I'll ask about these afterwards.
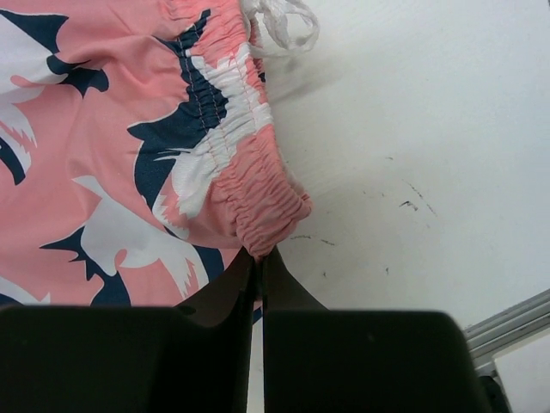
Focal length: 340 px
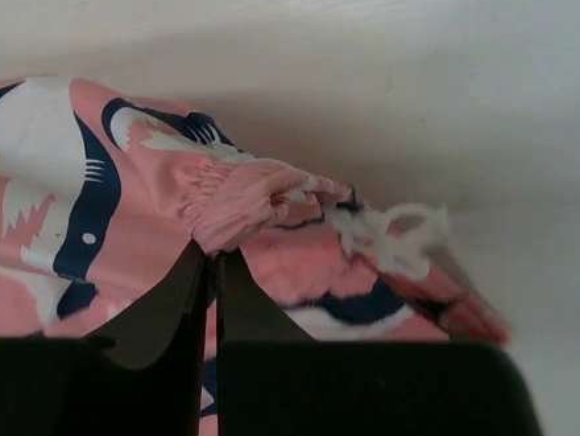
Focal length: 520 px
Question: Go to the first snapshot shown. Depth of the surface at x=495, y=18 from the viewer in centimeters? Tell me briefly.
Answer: Its depth is about 24.4 centimetres.

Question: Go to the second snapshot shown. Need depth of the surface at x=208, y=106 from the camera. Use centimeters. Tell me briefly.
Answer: Roughly 31.4 centimetres.

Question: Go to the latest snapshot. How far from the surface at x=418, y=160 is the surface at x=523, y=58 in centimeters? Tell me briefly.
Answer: Approximately 7.1 centimetres.

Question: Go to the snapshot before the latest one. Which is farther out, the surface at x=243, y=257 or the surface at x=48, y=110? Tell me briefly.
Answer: The farther one is the surface at x=48, y=110.

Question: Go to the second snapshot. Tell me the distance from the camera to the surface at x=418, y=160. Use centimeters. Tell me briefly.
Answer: It's about 29.1 centimetres away.

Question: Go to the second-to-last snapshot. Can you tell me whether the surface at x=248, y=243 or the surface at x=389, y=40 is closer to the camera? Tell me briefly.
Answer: Should be the surface at x=248, y=243.

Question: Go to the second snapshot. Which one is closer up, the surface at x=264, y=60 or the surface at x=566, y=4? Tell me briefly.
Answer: The surface at x=566, y=4, it seems.

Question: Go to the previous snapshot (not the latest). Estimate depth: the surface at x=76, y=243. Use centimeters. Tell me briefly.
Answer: It's about 21.1 centimetres away.

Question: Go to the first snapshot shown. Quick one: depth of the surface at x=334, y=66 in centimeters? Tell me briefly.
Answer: Maybe 23.7 centimetres.

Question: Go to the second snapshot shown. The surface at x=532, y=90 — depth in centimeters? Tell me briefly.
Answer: Its depth is about 26.2 centimetres.

